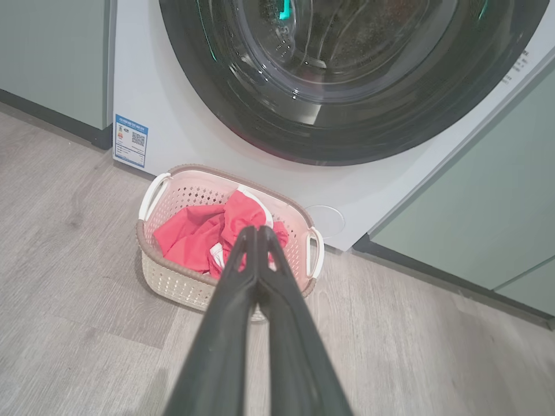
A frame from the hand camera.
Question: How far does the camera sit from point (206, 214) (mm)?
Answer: 568 millimeters

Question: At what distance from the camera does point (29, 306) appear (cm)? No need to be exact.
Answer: 41 centimeters

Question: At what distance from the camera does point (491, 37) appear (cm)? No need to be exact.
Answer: 38 centimeters

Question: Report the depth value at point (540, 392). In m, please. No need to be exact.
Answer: 0.74 meters

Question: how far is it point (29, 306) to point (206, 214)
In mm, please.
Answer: 326 millimeters

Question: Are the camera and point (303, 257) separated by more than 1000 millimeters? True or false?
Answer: false

